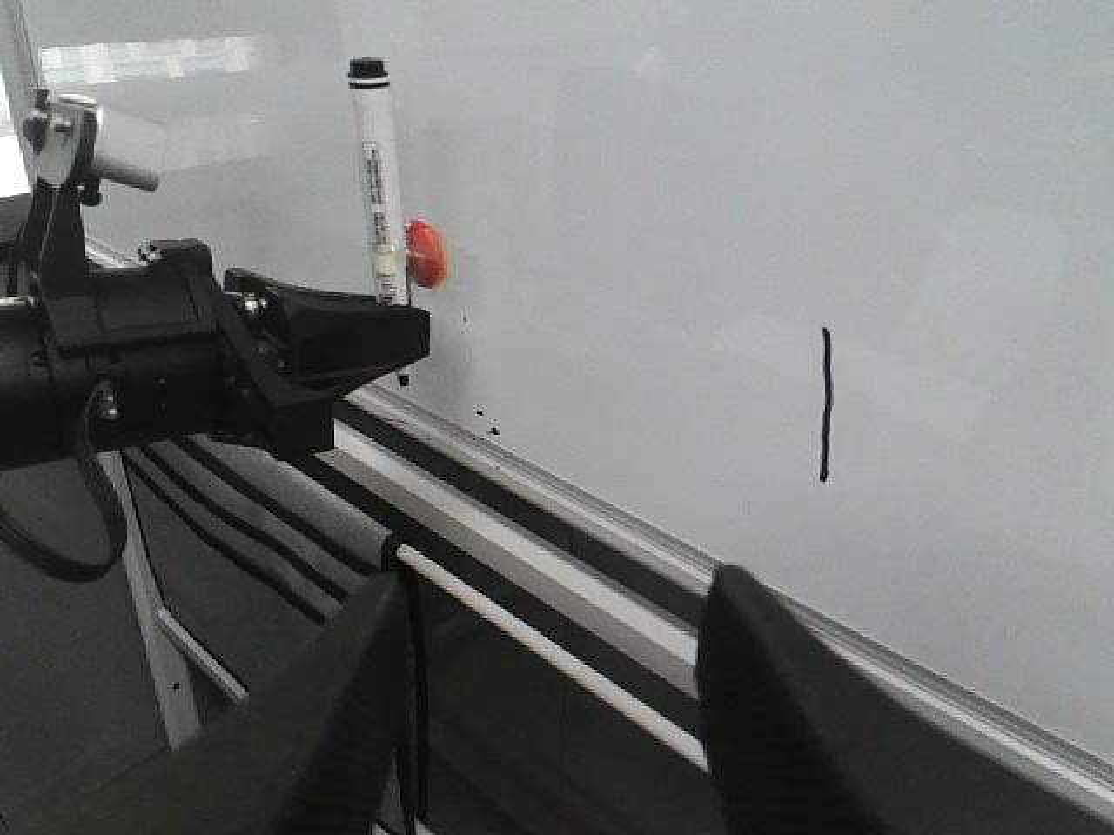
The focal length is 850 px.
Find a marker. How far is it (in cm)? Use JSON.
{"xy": [369, 82], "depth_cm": 31.0}
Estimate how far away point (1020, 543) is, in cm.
25.9
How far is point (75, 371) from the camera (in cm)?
26.9
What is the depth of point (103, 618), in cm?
108.5
